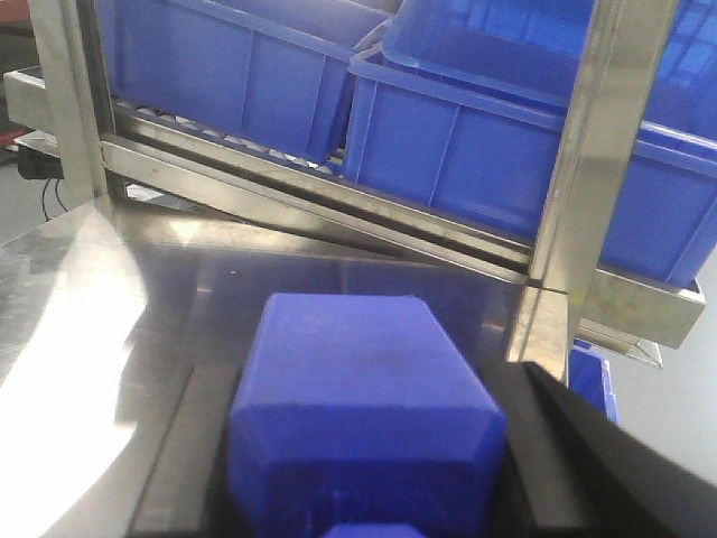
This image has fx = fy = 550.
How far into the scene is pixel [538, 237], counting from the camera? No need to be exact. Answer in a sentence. In camera coordinates, pixel [538, 237] has a depth of 61 cm.
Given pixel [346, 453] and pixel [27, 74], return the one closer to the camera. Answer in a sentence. Of pixel [27, 74] and pixel [346, 453], the one nearer the lens is pixel [346, 453].
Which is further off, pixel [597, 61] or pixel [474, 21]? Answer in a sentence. Comparing how far pixel [597, 61] and pixel [474, 21] are from the camera, the farther is pixel [474, 21].
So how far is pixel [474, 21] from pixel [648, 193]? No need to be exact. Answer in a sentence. The Euclidean distance from pixel [474, 21] to pixel [648, 193] measures 32 cm.
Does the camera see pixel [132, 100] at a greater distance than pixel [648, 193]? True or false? true
